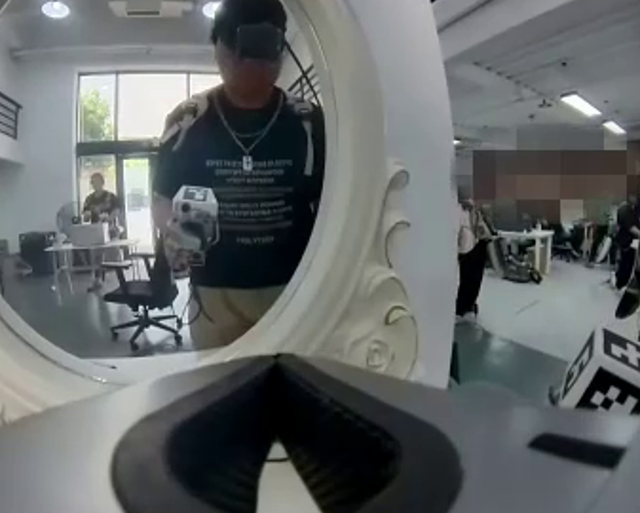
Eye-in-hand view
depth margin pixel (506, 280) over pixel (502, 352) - 88.9 in
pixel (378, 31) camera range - 13.1 in
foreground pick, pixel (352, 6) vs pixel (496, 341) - Pixel (352, 6)
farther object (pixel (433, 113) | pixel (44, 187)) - Pixel (433, 113)
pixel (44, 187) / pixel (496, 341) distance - 117.6 in
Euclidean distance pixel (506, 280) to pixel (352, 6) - 203.6 in
